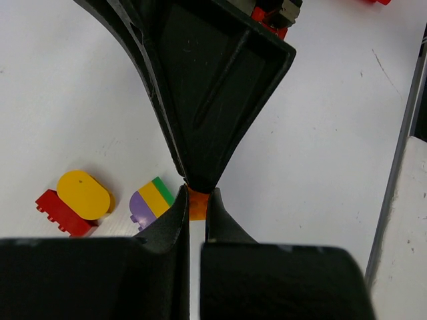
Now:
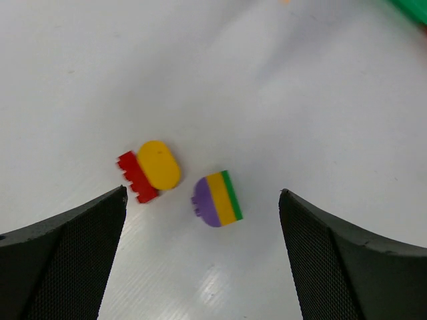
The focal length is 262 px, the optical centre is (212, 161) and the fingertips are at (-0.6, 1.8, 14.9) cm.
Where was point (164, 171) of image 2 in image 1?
[92, 199]
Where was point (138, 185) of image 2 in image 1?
[67, 223]
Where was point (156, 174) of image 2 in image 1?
[83, 205]
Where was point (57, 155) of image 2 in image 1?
out of view
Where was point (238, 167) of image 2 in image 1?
[170, 169]
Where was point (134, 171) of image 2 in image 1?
[58, 209]
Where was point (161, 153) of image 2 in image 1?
[82, 182]
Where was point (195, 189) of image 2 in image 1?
[130, 207]
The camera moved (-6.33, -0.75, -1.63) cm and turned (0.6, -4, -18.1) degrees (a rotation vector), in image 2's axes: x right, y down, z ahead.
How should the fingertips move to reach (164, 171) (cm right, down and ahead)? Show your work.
Same point in image 1: (92, 199)
Lens distortion: small
Corrected for the turn = (92, 199) rotated by (-0.6, 4, 18.1) degrees = (107, 165)
Disparity in x = 107 − 164 = -57 px
Pixels from centre = 107 − 212 = -105 px
Depth = (focal length × move right − pixels from centre × move ahead) ÷ disparity = (262 × (-6.33) − (-105) × (-1.63)) ÷ (-57) = (-1658.46 − 171.15) ÷ (-57) = -1829.61 ÷ (-57) = 32.1 cm
Right of the camera = (x − centre x) × depth ÷ focal length = (164 − 212) × 32.1 ÷ 262 = -5.9 cm
Down from the camera = (y − centre y) × depth ÷ focal length = (171 − 161) × 32.1 ÷ 262 = 1.2 cm
Offset = (right, down, depth) − fingertips = (-5.9, 1.2, 32.1) − (-0.6, 1.8, 14.9) = (-5.3, -0.6, 17.2) cm
If I closed now, would that point be between the fingertips? no
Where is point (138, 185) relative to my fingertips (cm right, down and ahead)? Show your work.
Same point in image 1: (67, 223)
Lens distortion: small
Corrected for the turn = (67, 223) rotated by (-0.6, 4, 18.1) degrees = (78, 180)
Disparity in x = 78 − 138 = -60 px
Pixels from centre = 78 − 212 = -134 px
Depth = (focal length × move right − pixels from centre × move ahead) ÷ disparity = (262 × (-6.33) − (-134) × (-1.63)) ÷ (-60) = (-1658.46 − 218.42) ÷ (-60) = -1876.88 ÷ (-60) = 31.3 cm
Right of the camera = (x − centre x) × depth ÷ focal length = (138 − 212) × 31.3 ÷ 262 = -8.8 cm
Down from the camera = (y − centre y) × depth ÷ focal length = (185 − 161) × 31.3 ÷ 262 = 2.9 cm
Offset = (right, down, depth) − fingertips = (-8.8, 2.9, 31.3) − (-0.6, 1.8, 14.9) = (-8.2, 1.1, 16.4) cm
If I closed now, would that point be between the fingertips? no
